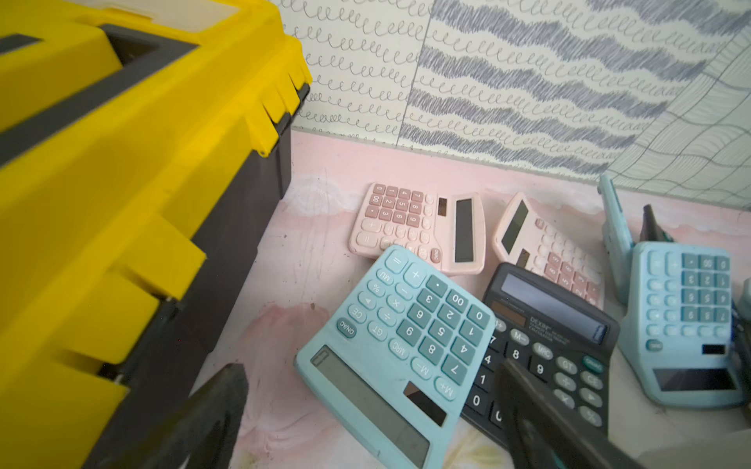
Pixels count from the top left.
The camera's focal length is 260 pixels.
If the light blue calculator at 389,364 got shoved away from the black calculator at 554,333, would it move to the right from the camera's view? No
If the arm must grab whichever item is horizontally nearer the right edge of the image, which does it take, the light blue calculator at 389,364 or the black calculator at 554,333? The black calculator
